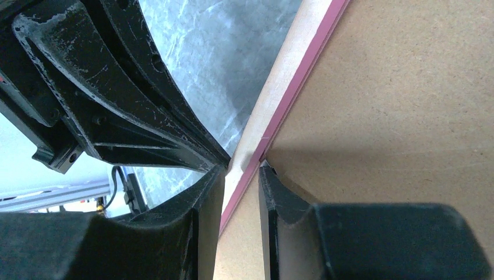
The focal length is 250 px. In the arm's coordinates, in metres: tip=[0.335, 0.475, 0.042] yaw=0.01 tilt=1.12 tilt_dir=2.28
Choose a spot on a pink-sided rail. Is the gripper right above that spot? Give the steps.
Pink-sided rail: pixel (331, 17)
Spot straight below the gripper: (250, 169)
Gap right in the image ~ 0.052 m
Gap up in the image ~ 0.073 m
Image right, in the arm's axes = (cos(yaw), sin(yaw)) = (cos(0.01), sin(0.01)) = (1.000, 0.010)
Image up, in the arm's axes = (-sin(yaw), cos(yaw)) = (-0.010, 1.000)
Move = gap right * image right + gap up * image up = 0.052 * (1.000, 0.010) + 0.073 * (-0.010, 1.000) = (0.051, 0.074) m
Target = tip + move = (0.335, 0.475) + (0.051, 0.074) = (0.386, 0.549) m
Length of the move = sqrt(0.051**2 + 0.074**2) = 0.090 m
Lined up (within 0.02 m)? 0.090 >= 0.02, so no
